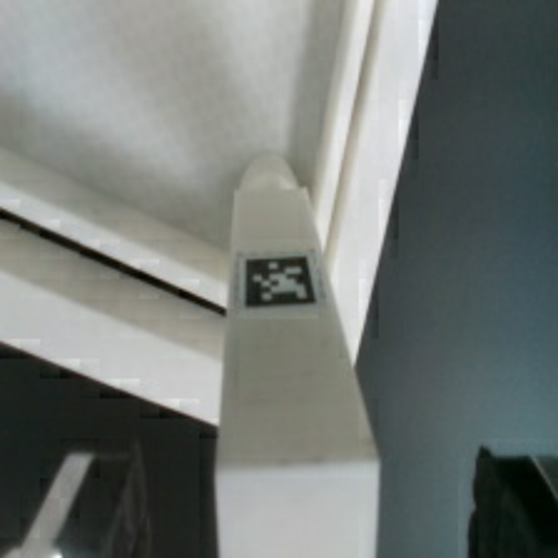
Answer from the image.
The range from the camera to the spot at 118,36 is 0.181 meters.
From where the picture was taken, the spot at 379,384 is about 0.230 meters away.
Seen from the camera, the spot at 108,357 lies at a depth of 0.184 meters.
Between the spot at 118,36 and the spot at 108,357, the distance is 0.083 meters.
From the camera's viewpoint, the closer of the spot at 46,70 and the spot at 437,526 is the spot at 46,70.
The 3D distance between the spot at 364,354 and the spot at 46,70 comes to 0.180 meters.
